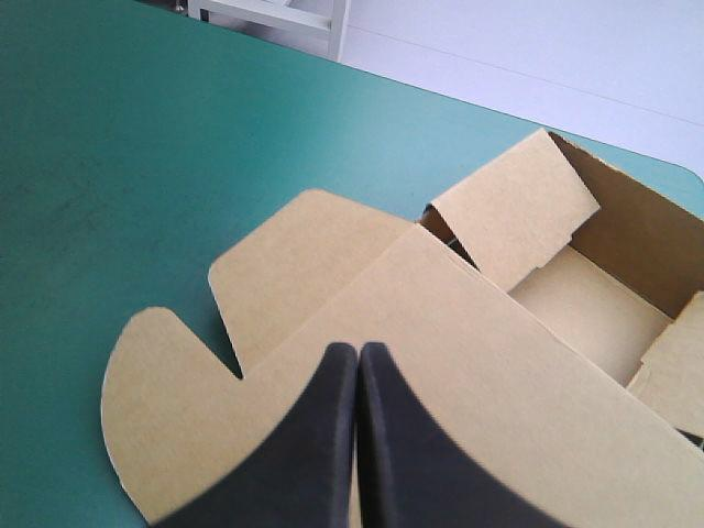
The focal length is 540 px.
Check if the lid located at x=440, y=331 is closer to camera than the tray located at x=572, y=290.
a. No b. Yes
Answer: b.
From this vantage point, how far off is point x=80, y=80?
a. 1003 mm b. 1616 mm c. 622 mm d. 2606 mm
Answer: c.
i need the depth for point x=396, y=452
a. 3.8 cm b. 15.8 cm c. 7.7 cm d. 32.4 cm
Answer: c.
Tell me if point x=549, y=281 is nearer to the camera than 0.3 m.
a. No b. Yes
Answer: a.
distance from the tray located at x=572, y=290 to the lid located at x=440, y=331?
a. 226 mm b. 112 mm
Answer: a.
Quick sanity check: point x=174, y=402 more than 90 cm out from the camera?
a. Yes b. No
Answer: b.
